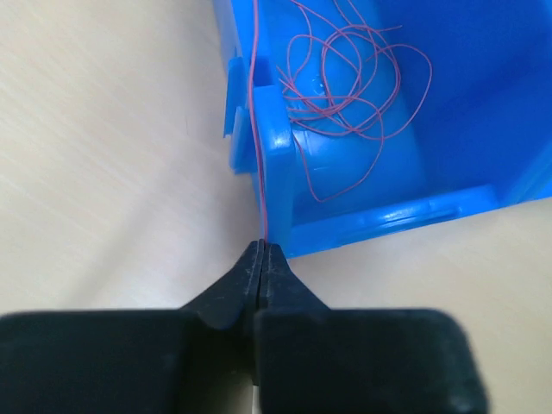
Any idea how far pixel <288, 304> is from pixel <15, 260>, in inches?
roughly 7.4 in
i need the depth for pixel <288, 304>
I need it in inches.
The depth is 3.2 in.
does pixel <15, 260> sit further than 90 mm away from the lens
Yes.
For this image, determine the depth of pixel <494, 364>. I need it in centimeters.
Pixel <494, 364> sits about 23.6 cm away.
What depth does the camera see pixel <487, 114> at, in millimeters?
Depth: 188 mm.
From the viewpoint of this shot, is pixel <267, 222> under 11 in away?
Yes.
